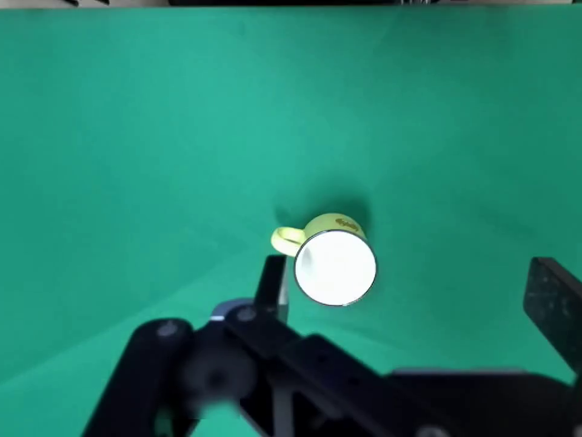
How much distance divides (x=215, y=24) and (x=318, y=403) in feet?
1.646

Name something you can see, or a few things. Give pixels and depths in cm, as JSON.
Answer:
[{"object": "mug", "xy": [331, 222], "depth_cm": 52.3}]

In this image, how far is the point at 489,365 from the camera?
2.086ft

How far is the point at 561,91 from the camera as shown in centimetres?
51.2

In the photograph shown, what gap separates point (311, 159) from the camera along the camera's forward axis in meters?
0.550

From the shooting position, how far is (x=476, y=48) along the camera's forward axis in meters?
0.502

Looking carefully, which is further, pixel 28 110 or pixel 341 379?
pixel 28 110

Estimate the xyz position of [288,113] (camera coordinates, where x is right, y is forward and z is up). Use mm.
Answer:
(-2, 534, 125)

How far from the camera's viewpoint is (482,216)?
565 mm

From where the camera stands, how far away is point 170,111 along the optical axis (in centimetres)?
54.0

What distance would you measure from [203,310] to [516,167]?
1.492 feet

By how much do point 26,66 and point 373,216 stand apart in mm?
440

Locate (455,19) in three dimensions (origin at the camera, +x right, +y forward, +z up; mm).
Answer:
(187, 494, 226)

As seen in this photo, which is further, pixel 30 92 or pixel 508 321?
pixel 508 321

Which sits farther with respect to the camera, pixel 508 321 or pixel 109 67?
pixel 508 321

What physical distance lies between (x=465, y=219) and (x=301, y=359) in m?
0.529

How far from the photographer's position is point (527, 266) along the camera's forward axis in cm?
58.4

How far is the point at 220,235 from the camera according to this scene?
0.587 metres
